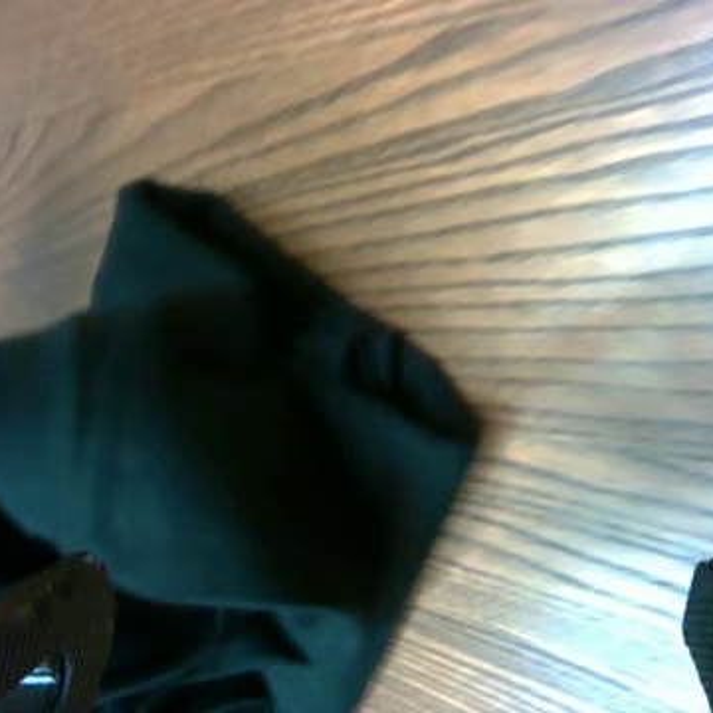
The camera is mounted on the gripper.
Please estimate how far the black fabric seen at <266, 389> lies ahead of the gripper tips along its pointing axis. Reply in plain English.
Counting only the direction the gripper points, the black fabric seen at <266, 389> is ahead of the jaw tips by 100 mm.

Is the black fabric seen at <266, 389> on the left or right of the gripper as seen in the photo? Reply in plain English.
For alignment with the black fabric seen at <266, 389>, the direction of travel is left.

